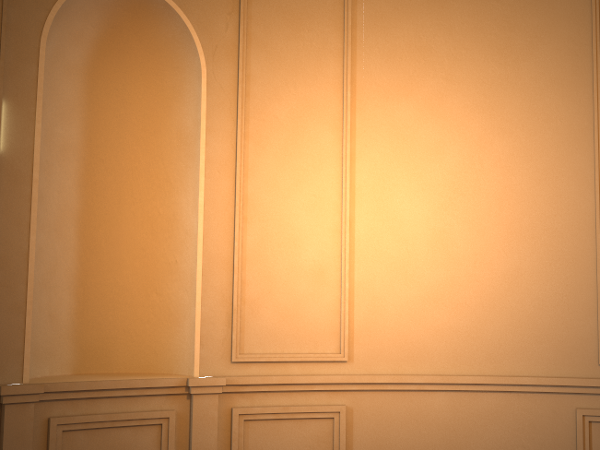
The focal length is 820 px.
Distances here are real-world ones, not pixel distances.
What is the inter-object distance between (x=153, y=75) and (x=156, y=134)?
374 mm

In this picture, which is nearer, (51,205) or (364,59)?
(51,205)

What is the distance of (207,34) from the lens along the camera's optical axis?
4966 mm

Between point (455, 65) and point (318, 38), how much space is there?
888 mm

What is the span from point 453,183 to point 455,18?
1063 mm

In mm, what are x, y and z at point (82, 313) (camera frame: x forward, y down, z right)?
(4941, 528, -1286)

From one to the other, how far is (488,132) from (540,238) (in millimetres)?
740

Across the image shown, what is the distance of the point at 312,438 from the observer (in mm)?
4894

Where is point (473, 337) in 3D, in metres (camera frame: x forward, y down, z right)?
(4.97, 0.69, 1.07)

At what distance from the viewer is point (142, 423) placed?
458 centimetres

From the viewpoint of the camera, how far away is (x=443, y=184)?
5.09 m

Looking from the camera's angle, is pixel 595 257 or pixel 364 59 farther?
pixel 364 59

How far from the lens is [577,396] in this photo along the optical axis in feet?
15.7

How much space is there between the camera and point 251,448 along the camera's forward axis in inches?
189

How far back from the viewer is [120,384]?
451 cm

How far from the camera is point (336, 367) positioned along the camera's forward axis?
4955mm

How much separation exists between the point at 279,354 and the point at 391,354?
69 cm

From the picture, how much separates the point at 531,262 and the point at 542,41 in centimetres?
140

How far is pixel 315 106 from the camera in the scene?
201 inches

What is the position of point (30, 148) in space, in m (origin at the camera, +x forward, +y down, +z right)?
(4.40, -0.40, -1.41)
